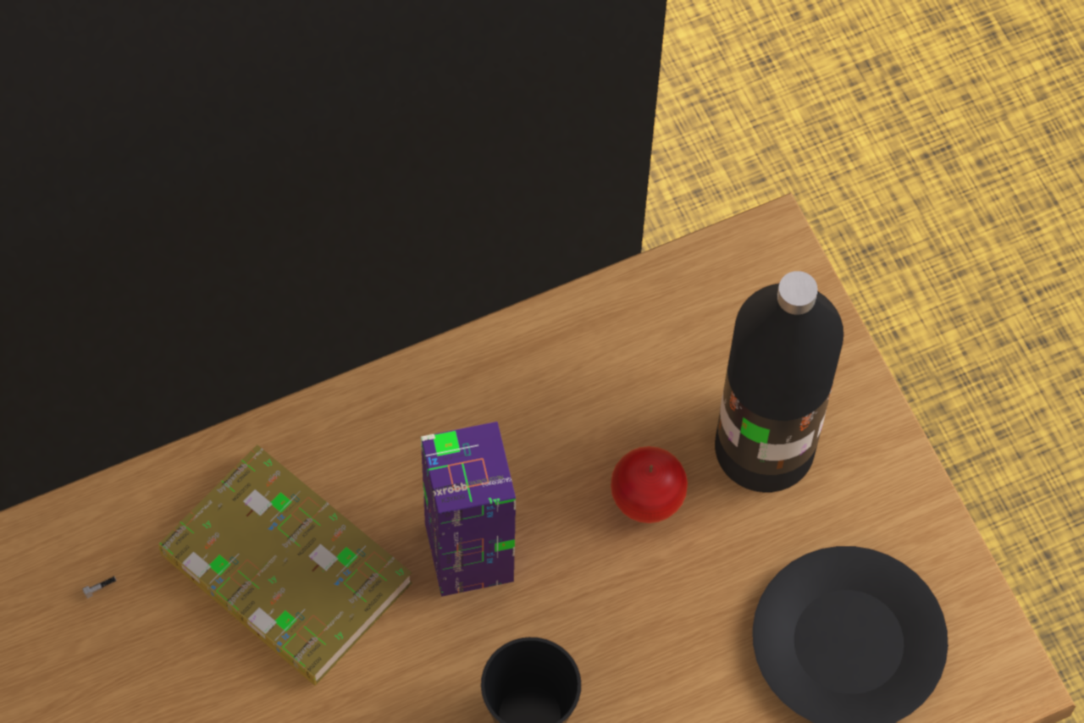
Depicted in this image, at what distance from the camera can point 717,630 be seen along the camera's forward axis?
257.6cm

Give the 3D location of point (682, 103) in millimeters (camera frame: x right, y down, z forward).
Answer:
(165, -303, 3570)

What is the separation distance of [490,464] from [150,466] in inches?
14.10

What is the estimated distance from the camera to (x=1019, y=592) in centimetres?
331.9

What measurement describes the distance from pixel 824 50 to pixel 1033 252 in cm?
35.3

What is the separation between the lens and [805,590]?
258.3 cm

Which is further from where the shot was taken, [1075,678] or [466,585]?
[1075,678]

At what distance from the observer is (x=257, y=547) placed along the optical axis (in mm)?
2574

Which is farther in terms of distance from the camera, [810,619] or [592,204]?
[592,204]

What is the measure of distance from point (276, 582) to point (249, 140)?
0.469 meters

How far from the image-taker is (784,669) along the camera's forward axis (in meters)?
2.551

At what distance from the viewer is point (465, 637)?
2.570 metres

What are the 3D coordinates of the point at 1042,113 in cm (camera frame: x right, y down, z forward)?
(58.9, -29.1, 357.2)

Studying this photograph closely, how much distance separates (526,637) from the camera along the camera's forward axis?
248.3 cm

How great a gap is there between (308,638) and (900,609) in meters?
0.501

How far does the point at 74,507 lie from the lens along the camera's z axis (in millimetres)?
2613

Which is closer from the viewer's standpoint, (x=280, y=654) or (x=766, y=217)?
(x=280, y=654)

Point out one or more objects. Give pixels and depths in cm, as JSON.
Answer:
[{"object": "box", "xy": [469, 508], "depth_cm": 241.7}, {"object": "bolt", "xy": [97, 587], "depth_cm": 257.5}]
